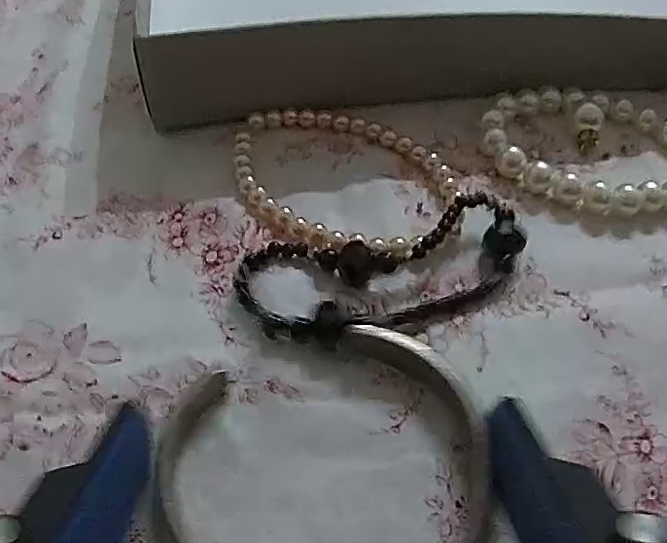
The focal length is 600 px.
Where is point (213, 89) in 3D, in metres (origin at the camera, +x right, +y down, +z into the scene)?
(-0.035, -0.054, 0.169)

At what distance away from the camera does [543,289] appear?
0.483ft

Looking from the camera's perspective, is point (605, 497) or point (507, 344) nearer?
point (605, 497)

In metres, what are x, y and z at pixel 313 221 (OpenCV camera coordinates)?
(-0.005, -0.013, 0.159)

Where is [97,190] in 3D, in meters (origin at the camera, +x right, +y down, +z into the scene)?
(-0.069, -0.023, 0.164)

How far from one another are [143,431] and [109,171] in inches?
3.50

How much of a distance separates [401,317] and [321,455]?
1.50 inches

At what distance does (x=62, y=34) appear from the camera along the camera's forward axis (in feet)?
0.72

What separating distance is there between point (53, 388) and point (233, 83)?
10.0 centimetres

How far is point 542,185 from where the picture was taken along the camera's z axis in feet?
0.54

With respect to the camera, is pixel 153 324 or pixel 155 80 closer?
pixel 153 324

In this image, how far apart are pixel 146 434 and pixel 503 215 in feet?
0.34

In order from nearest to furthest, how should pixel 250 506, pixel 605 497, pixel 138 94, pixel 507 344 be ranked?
pixel 605 497 → pixel 250 506 → pixel 507 344 → pixel 138 94

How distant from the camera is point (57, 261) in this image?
149 mm

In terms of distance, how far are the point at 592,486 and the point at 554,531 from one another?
11mm

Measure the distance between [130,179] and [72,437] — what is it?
0.08m

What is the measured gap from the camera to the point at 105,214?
15.9cm

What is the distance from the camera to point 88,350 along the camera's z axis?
0.437 ft

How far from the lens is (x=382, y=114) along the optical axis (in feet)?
0.61

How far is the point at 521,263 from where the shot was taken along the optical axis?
6.00 inches

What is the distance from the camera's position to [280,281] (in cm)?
14.7

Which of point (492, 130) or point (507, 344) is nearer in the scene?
point (507, 344)

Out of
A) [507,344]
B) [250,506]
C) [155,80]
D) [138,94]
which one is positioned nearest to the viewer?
[250,506]
